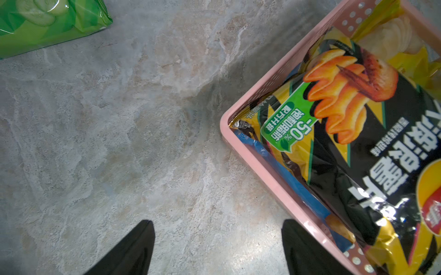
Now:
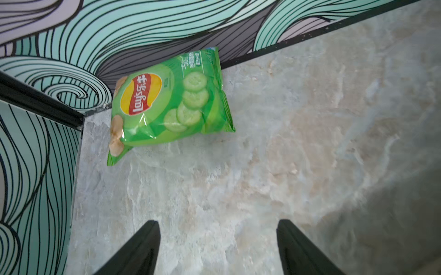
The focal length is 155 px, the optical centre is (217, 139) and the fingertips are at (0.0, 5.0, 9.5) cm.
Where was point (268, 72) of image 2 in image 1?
out of view
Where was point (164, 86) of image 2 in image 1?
out of view
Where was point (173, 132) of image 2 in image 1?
[38, 24]
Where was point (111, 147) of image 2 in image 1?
out of view
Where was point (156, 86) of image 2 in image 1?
out of view
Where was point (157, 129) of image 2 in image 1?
[11, 20]
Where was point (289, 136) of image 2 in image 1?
[172, 34]
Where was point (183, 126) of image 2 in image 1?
[48, 15]
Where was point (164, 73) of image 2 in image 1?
out of view
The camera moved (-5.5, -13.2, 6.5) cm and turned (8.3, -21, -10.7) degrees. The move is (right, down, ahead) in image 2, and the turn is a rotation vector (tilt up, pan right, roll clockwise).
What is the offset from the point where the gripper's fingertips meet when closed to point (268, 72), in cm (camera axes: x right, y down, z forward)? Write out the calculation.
Same point in image 1: out of view, so can't triangulate
Depth: about 28.5 cm
Right of the camera: about 9.4 cm
Down from the camera: about -11.7 cm
From the fingertips = (right, down, depth) - fingertips = (9.4, -11.7, 28.5) - (0.0, 5.0, 9.5) = (9.4, -16.7, 19.0) cm
Would closing now pinch that exact spot? no
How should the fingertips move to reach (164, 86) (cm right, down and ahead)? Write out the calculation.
Same point in image 1: out of view, so can't triangulate
Depth: about 23.4 cm
Right of the camera: about -8.0 cm
Down from the camera: about -7.7 cm
From the fingertips = (right, down, depth) - fingertips = (-8.0, -7.7, 23.4) - (0.0, 5.0, 9.5) = (-8.0, -12.7, 13.9) cm
Would closing now pinch that exact spot? no
